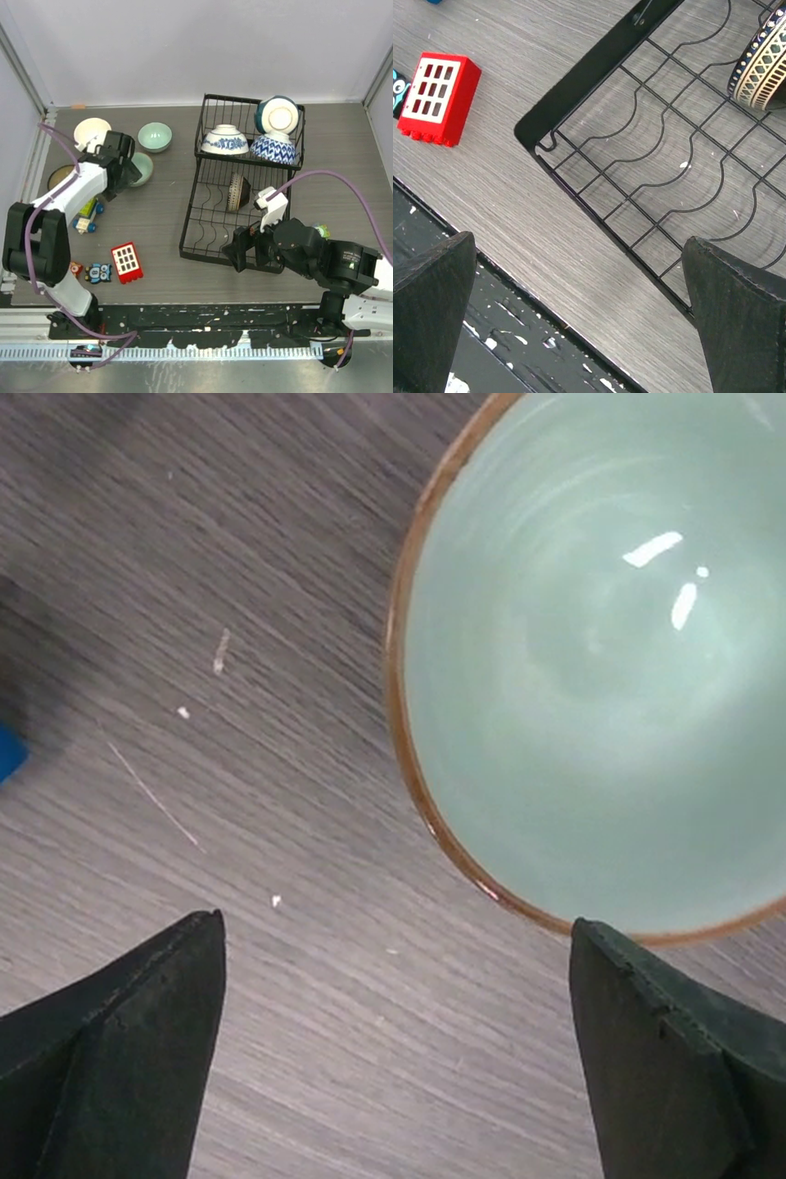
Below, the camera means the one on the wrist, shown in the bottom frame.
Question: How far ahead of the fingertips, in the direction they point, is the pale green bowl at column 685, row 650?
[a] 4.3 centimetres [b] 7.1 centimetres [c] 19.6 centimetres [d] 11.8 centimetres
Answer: [b]

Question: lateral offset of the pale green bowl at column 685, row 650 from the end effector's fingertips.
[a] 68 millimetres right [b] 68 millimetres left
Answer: [a]

